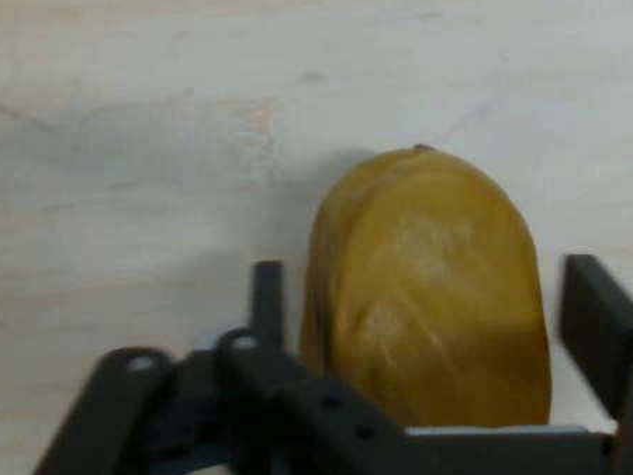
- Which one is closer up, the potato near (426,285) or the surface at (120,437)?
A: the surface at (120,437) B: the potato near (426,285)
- A
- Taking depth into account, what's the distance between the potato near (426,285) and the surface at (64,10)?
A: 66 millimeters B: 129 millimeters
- B
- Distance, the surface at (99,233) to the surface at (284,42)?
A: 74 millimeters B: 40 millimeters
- A
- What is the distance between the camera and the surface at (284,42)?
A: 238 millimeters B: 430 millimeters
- A
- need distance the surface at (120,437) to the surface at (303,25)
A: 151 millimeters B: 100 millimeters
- A
